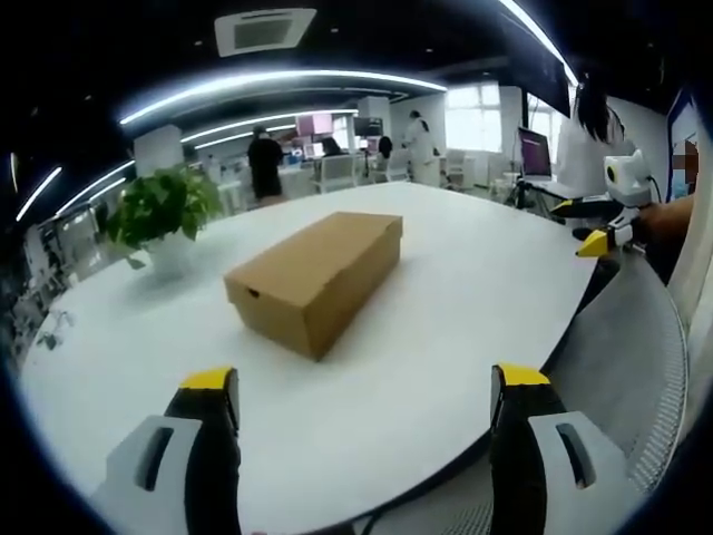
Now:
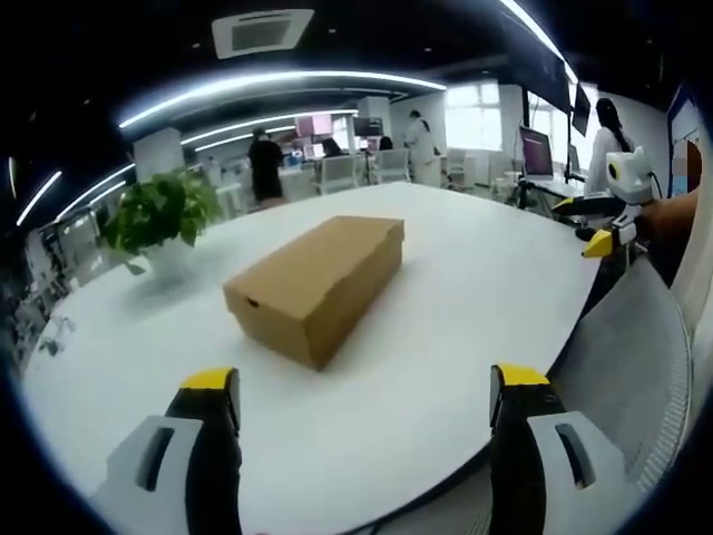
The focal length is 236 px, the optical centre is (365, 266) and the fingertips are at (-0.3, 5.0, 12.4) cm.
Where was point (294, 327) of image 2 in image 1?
[294, 315]
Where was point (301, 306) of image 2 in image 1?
[301, 295]
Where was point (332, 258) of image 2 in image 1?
[332, 250]
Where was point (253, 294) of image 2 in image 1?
[254, 285]
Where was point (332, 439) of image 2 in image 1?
[330, 429]
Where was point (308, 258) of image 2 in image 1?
[308, 250]
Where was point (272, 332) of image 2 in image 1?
[271, 322]
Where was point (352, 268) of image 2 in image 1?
[351, 260]
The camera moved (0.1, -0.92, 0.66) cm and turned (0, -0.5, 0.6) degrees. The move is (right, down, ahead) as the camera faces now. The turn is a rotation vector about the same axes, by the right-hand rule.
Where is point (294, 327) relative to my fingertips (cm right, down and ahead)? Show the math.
Match in image 1: (294, 315)
Lens distortion: too large to triangulate
Depth: about 22.7 cm
Right of the camera: about -7.2 cm
Down from the camera: about 6.2 cm
From the fingertips = (right, down, depth) - fingertips = (-7.2, 6.2, 22.7) - (-0.3, 5.0, 12.4) = (-6.9, 1.2, 10.3) cm
Between the fingers? no
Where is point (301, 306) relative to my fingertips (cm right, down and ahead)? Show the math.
Match in image 1: (301, 295)
Lens distortion: small
Without the rotation = (301, 295) rotated by (0, 0.5, -0.6) degrees = (304, 296)
Shift in y = 296 - 306 = -10 px
Pixels from centre = 296 - 266 = 30 px
Depth = (focal length * move down - pixels from centre * move ahead) / shift = (236 * (-0.92) - 30 * 0.66) / (-10) = (-217.12 - 19.8) / (-10) = -236.92 / (-10) = 23.7 cm
Right of the camera: about -6.6 cm
Down from the camera: about 4.2 cm
From the fingertips = (right, down, depth) - fingertips = (-6.6, 4.2, 23.7) - (-0.3, 5.0, 12.4) = (-6.3, -0.8, 11.3) cm
Between the fingers? no
